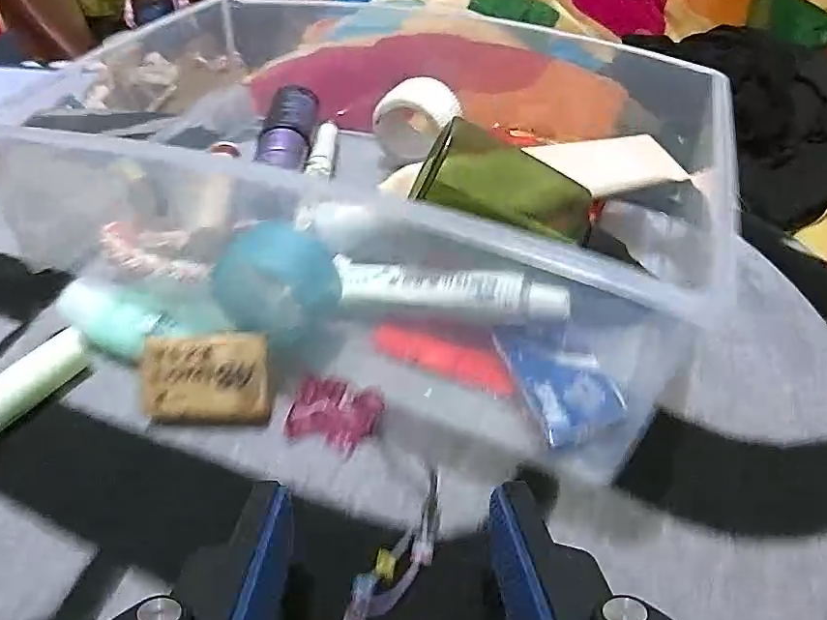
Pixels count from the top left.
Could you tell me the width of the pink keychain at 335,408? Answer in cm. around 1.8 cm
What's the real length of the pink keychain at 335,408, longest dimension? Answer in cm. around 2.6 cm
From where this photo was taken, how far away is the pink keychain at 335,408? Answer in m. around 0.172 m
